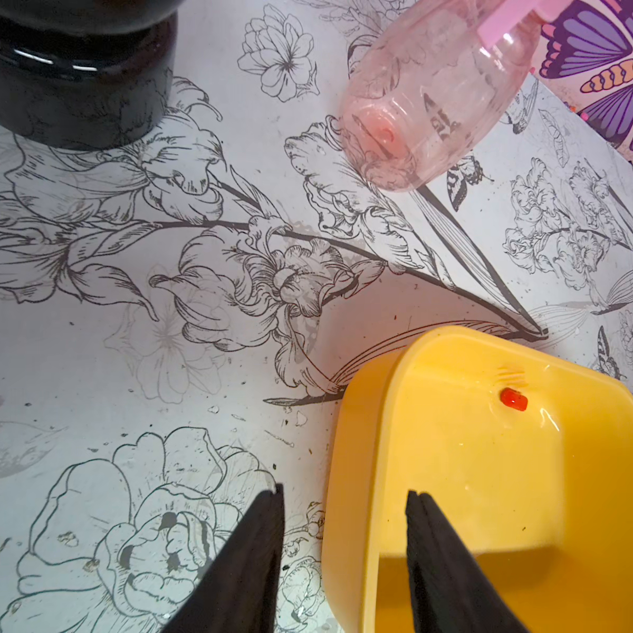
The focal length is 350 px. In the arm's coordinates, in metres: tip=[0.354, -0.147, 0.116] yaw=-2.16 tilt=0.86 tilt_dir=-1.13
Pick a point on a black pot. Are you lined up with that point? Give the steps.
Black pot: pixel (77, 93)
Spot straight below the gripper: (244, 461)
Error right in the picture ≈ -0.084 m
Error up in the picture ≈ 0.137 m
Picture right, in the arm's axes = (cos(yaw), sin(yaw)) = (cos(-2.16), sin(-2.16)) = (-0.556, -0.831)
Picture up, in the arm's axes = (-sin(yaw), cos(yaw)) = (0.831, -0.556)
Move = error right * picture right + error up * picture up = -0.084 * (-0.556, -0.831) + 0.137 * (0.831, -0.556) = (0.161, -0.006) m
Goal = tip + move = (0.354, -0.147) + (0.161, -0.006) = (0.515, -0.153) m
Distance to move = sqrt(0.161^2 + (-0.006)^2) = 0.161 m
Lined up (within 0.02 m)? 0.161 >= 0.02, so no
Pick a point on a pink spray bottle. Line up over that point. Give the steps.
Pink spray bottle: pixel (435, 82)
Spot straight below the gripper: (244, 461)
Error right in the picture ≈ 0.067 m
Error up in the picture ≈ 0.179 m
Picture right, in the arm's axes = (cos(yaw), sin(yaw)) = (cos(-2.16), sin(-2.16)) = (-0.556, -0.831)
Picture up, in the arm's axes = (-sin(yaw), cos(yaw)) = (0.831, -0.556)
Move = error right * picture right + error up * picture up = 0.067 * (-0.556, -0.831) + 0.179 * (0.831, -0.556) = (0.111, -0.155) m
Goal = tip + move = (0.354, -0.147) + (0.111, -0.155) = (0.465, -0.302) m
Distance to move = sqrt(0.111^2 + (-0.155)^2) = 0.191 m
Lined up already (within 0.02 m)? 0.191 >= 0.02, so no
